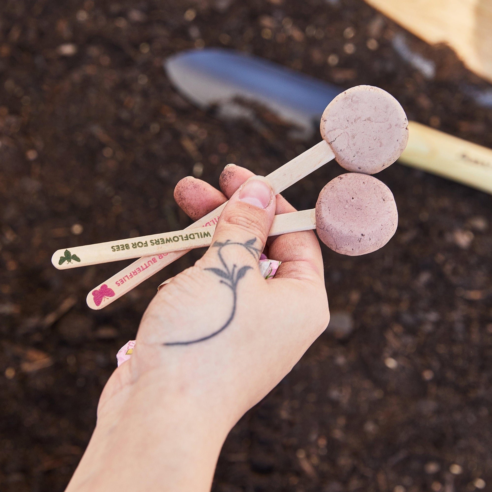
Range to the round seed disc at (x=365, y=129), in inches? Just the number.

8.9

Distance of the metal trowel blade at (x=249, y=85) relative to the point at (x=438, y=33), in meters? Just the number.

0.147

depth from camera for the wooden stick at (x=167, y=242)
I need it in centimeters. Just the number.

23.5

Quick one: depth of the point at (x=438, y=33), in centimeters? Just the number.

36.1

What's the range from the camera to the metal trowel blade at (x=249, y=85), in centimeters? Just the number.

33.7

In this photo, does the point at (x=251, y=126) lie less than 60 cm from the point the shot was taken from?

yep

